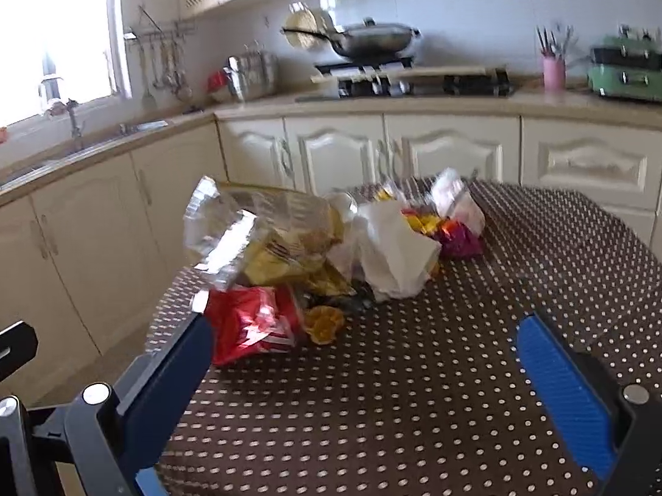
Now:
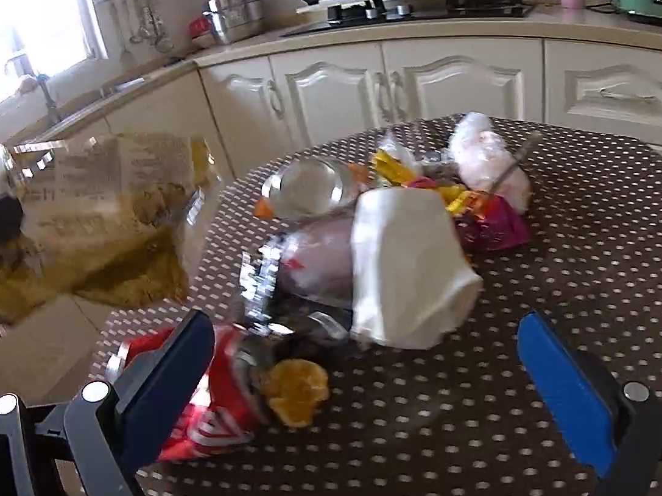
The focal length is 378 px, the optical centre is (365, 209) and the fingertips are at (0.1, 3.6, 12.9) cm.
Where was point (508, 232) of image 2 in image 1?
[466, 245]
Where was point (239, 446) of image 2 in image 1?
[286, 351]
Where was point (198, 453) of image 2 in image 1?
[260, 348]
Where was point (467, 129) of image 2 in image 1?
[443, 181]
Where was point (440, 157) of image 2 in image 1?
[423, 199]
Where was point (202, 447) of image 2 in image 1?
[265, 343]
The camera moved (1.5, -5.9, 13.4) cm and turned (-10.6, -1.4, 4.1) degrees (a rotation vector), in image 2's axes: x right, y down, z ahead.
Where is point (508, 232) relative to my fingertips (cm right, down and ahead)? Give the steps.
Same point in image 1: (466, 245)
Lens distortion: small
With the camera's turn undone = (466, 245) rotated by (10.6, 1.4, -4.1) degrees = (476, 167)
Disparity in y = 167 − 232 = -65 px
Pixels from centre = 167 − 209 = -42 px
Depth = (focal length × move down − pixels from centre × move ahead) / disparity = (378 × (-5.9) − (-42) × 13.4) / (-65) = (-2230.2 − (-562.8)) / (-65) = -1667.4 / (-65) = 25.7 cm
Right of the camera ≈ 10.3 cm
Down from the camera ≈ 1.7 cm
From the fingertips = (right, down, depth) − fingertips = (10.3, 1.7, 25.7) − (0.1, 3.6, 12.9) = (10.2, -1.9, 12.8) cm
Between the fingers? no
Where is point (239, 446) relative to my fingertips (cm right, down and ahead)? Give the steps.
Same point in image 1: (286, 351)
Lens distortion: too large to triangulate
Depth ≈ 15.1 cm
Right of the camera ≈ -6.2 cm
Down from the camera ≈ 11.7 cm
From the fingertips = (right, down, depth) − fingertips = (-6.2, 11.7, 15.1) − (0.1, 3.6, 12.9) = (-6.3, 8.1, 2.2) cm
Between the fingers? no
